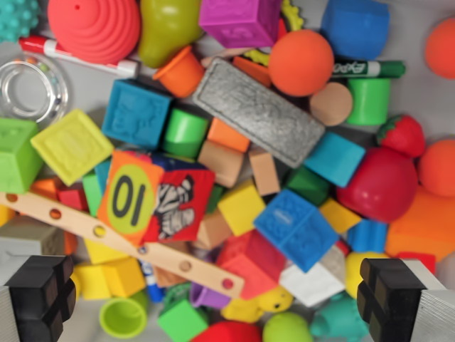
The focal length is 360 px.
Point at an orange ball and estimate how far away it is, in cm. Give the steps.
Pixel: (302, 60)
Edges: (269, 70), (333, 56)
Apparent span = √((333 − 269)² + (70 − 56)²) = 66 px
Actual span ≈ 5.9 cm
Distance = focal length × actual span / apparent span = 360 × 5.9 / 66 = 32.2 cm
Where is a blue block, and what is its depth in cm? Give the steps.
Pixel: (291, 222)
Edges: (270, 203), (324, 253)
Apparent span = √((324 − 270)² + (253 − 203)²) = 74 px
Actual span ≈ 7.5 cm
Distance = focal length × actual span / apparent span = 360 × 7.5 / 74 = 36.5 cm
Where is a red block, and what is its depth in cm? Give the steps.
Pixel: (249, 256)
Edges: (233, 236), (271, 288)
Apparent span = √((271 − 233)² + (288 − 236)²) = 64 px
Actual span ≈ 7.3 cm
Distance = focal length × actual span / apparent span = 360 × 7.3 / 64 = 41.1 cm
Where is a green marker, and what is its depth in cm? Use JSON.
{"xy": [348, 69], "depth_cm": 38.0}
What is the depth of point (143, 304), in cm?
44.2
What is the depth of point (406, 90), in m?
0.401
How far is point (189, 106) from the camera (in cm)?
40.3
